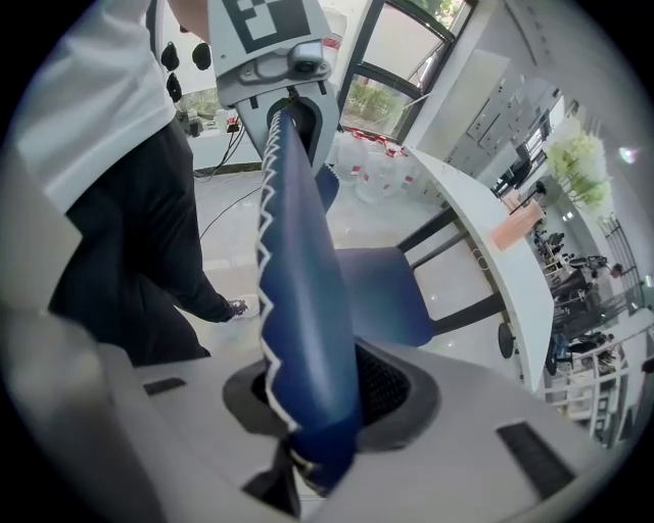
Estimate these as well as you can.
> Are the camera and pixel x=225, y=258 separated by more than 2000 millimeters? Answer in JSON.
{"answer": false}
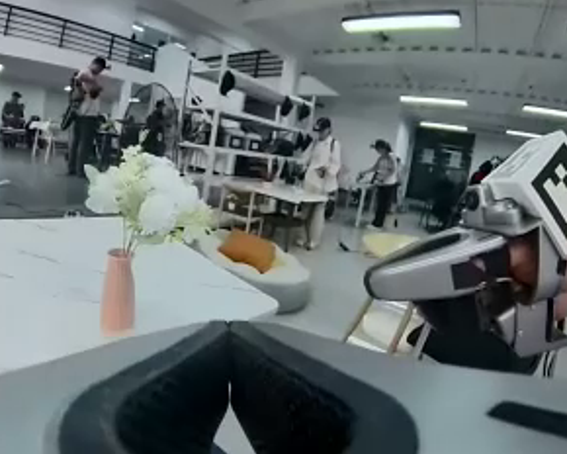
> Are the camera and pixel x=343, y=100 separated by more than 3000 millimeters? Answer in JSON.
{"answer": true}
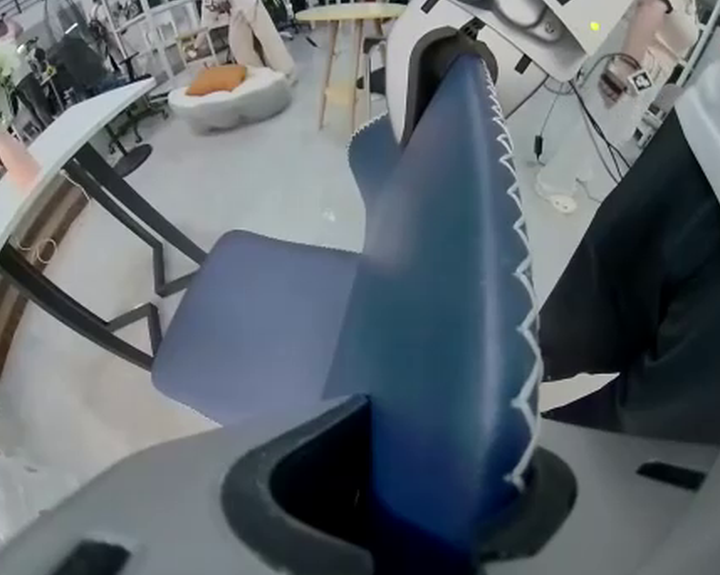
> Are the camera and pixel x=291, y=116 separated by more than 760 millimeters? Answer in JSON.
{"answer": true}
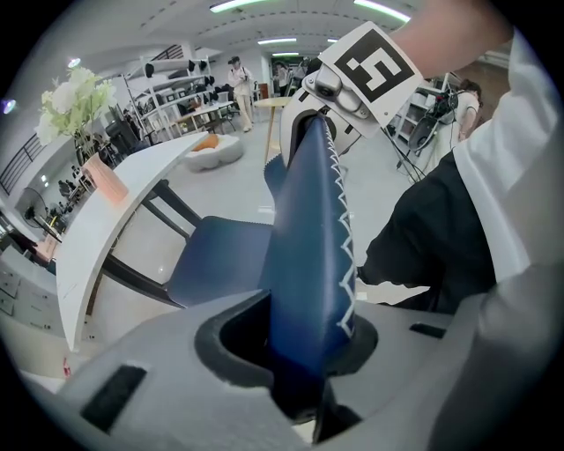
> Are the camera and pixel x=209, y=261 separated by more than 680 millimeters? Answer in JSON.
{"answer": false}
